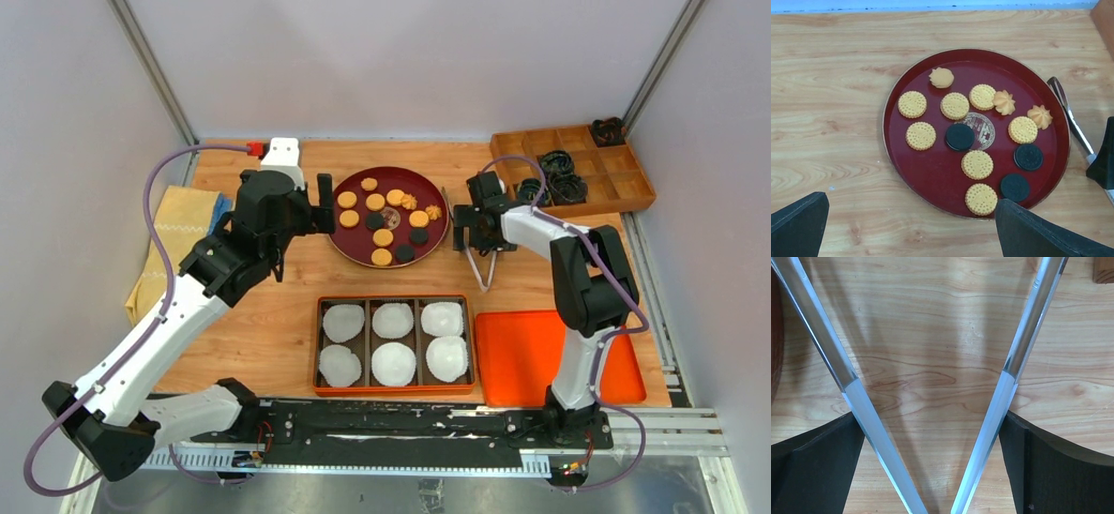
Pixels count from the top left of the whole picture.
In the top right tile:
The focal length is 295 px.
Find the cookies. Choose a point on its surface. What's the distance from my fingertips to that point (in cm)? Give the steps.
Where the fingertips would meet: at (910, 202), depth ≈ 14.9 cm
Cookies: at (977, 164), depth ≈ 45.8 cm
Forward = object depth - fingertip depth = 45.8 - 14.9 = 30.9 cm
Right of the fingertips ≈ 10.3 cm
Down from the fingertips ≈ -2.1 cm
Distance = sqrt(forward^2 + right^2 + down^2) = sqrt(30.9^2 + 10.3^2 + (-2.1)^2) = 32.6 cm
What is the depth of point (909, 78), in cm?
50.7
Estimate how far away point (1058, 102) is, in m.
0.488
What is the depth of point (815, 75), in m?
0.512
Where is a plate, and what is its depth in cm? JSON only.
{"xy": [938, 180], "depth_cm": 45.8}
